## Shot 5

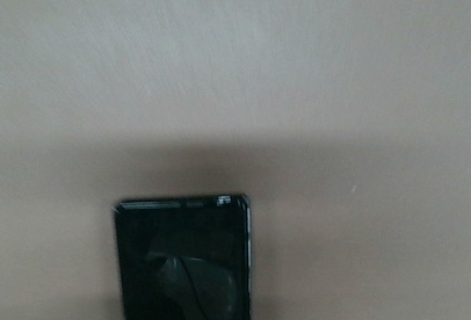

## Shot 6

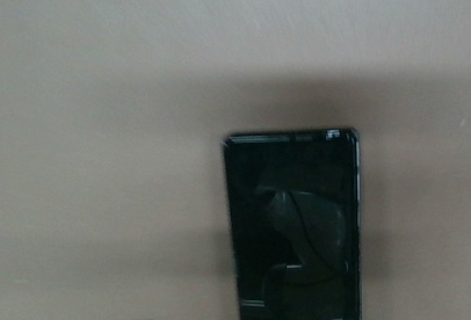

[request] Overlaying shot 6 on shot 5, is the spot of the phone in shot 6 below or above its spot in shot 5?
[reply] above
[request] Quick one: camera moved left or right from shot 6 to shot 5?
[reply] right
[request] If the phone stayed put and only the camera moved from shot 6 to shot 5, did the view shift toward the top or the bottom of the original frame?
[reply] the top
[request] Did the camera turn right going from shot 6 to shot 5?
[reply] yes
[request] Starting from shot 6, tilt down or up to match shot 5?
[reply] up
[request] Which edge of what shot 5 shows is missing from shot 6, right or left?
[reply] right
